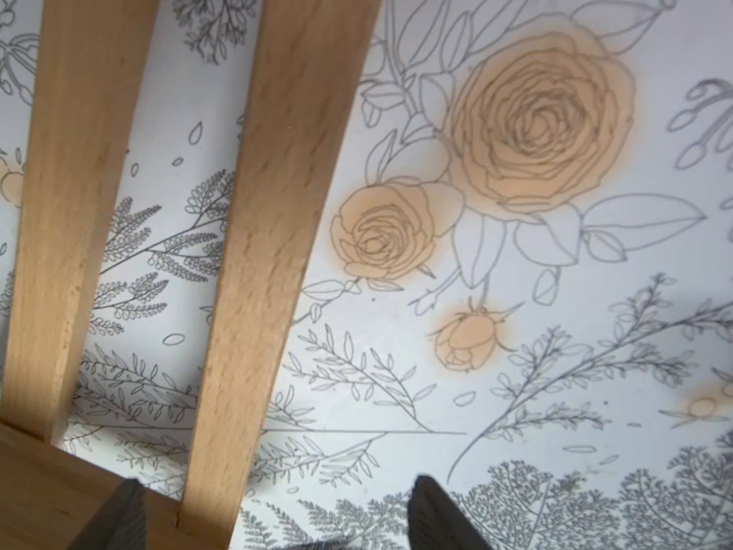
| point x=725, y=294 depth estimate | 137 mm. |
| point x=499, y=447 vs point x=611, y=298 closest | Point x=611, y=298. |
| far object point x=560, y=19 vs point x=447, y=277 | Point x=447, y=277. |
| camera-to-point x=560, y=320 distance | 140 mm. |
